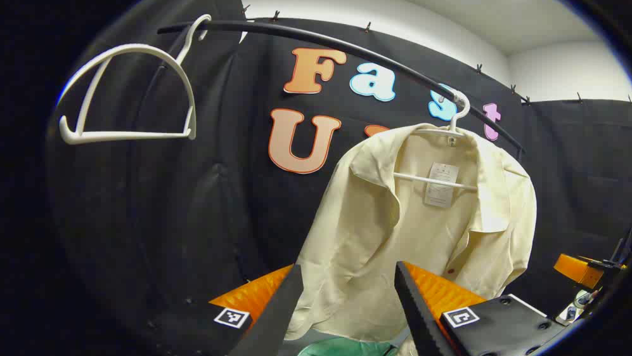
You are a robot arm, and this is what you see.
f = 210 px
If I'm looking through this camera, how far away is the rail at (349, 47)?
Approx. 13.9 cm

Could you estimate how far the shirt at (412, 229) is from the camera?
Approx. 19.9 cm

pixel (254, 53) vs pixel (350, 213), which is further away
Pixel (254, 53)

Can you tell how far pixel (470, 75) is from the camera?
Approx. 59.4 cm

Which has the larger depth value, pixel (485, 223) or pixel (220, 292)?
Pixel (220, 292)

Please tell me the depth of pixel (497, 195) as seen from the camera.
Approx. 12.8 cm

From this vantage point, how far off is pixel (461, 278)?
Approx. 13.4 cm

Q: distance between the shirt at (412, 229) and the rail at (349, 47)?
Approx. 21.8 cm

